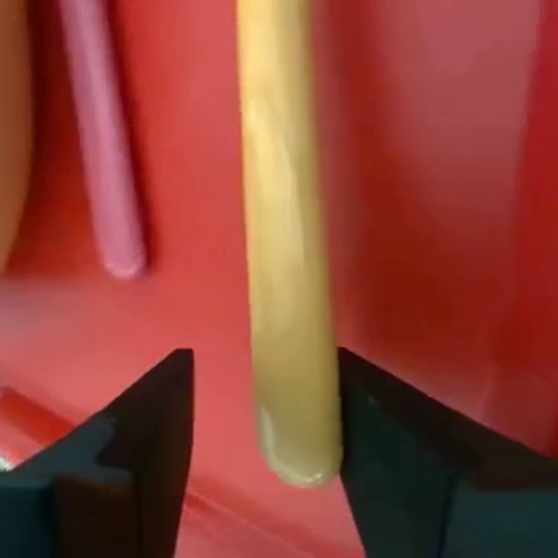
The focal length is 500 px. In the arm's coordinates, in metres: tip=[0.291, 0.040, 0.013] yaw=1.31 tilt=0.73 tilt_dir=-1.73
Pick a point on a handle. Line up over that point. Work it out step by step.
Handle: at (295, 365)
Where the gripper would land: (299, 335)
Error right in the picture: about 0.016 m
Error up in the picture: about 0.014 m (measured in the arm's xy plane; from this camera angle, the point appears below the landing spot)
Picture right, in the arm's axes = (cos(yaw), sin(yaw)) = (cos(1.31), sin(1.31)) = (0.258, 0.966)
Picture up, in the arm's axes = (-sin(yaw), cos(yaw)) = (-0.966, 0.258)
Move = error right * picture right + error up * picture up = 0.016 * (0.258, 0.966) + 0.014 * (-0.966, 0.258) = (-0.009, 0.019) m
Target = tip + move = (0.291, 0.040) + (-0.009, 0.019) = (0.282, 0.059) m
Length of the move = sqrt((-0.009)^2 + 0.019^2) = 0.021 m
Lined up to begin with (within 0.02 m)? 0.021 >= 0.02, so no
